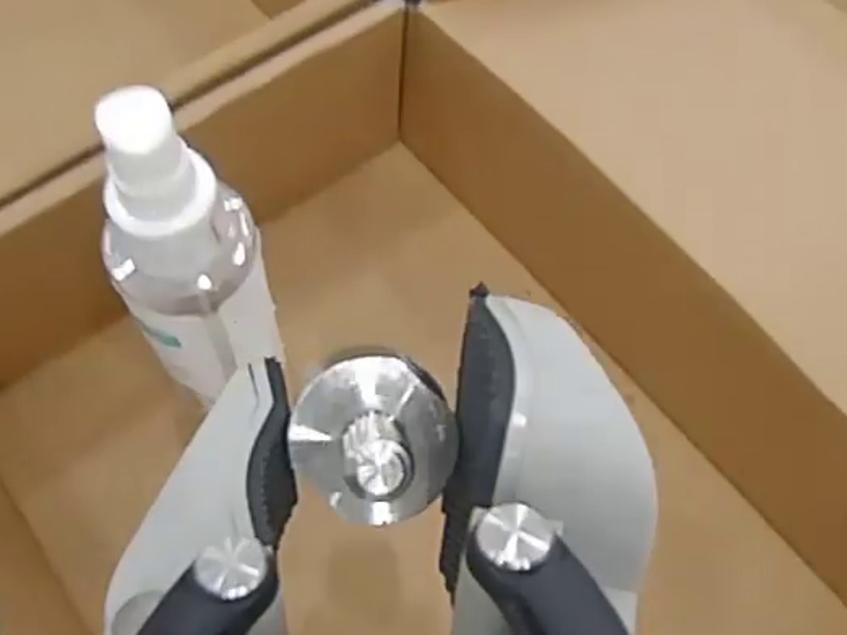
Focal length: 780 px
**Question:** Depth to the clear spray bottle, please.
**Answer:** 18.1 cm.

